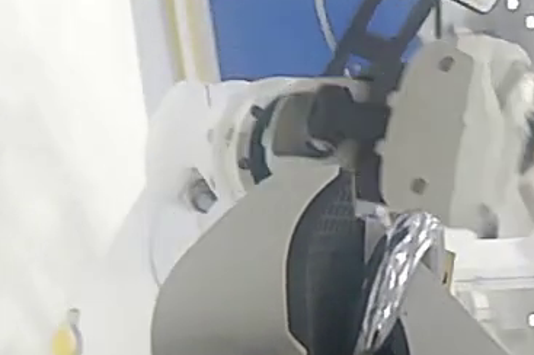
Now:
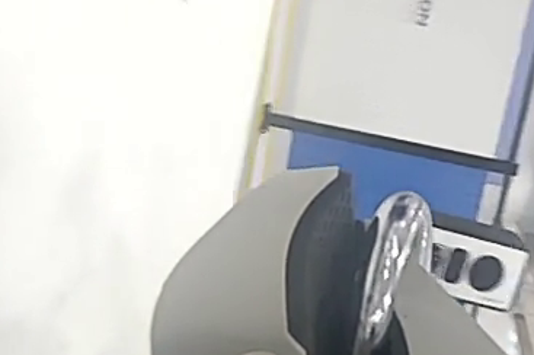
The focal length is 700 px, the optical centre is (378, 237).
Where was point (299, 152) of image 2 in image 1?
[222, 3]
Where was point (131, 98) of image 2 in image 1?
out of view
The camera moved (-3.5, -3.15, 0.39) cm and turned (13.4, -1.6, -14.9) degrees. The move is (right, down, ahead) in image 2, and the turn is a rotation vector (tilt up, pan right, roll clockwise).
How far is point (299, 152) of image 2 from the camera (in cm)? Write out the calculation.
Match in image 1: (222, 3)
Lens distortion: small
Without the rotation = (222, 3) rotated by (-13.4, 1.6, 14.9) degrees = (291, 146)
Disparity in x = 291 - 299 = -8 px, too small to triangulate
Depth ≈ 321.2 cm
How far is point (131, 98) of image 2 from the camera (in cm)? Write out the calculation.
Match in image 1: out of view, so can't triangulate
Depth ≈ 40.3 cm
